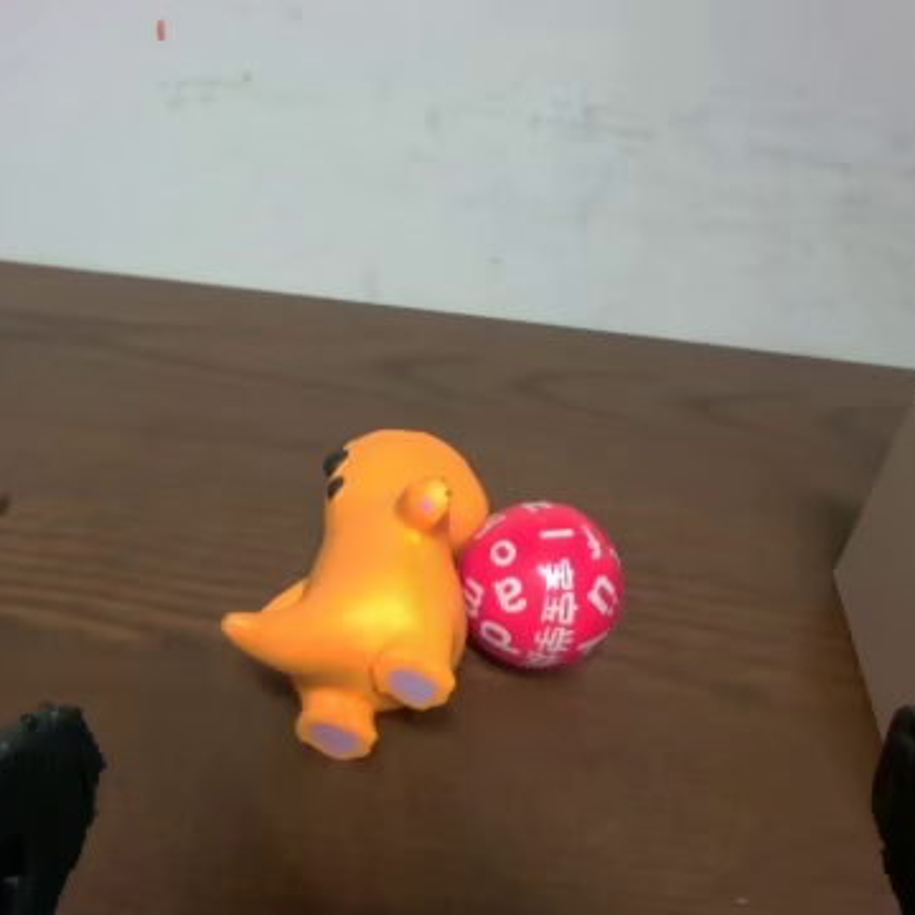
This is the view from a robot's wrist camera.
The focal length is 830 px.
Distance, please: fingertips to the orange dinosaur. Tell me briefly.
The straight-line distance between the gripper tips and the orange dinosaur is 16.3 cm.

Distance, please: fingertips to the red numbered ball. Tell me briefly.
The straight-line distance between the gripper tips and the red numbered ball is 19.8 cm.

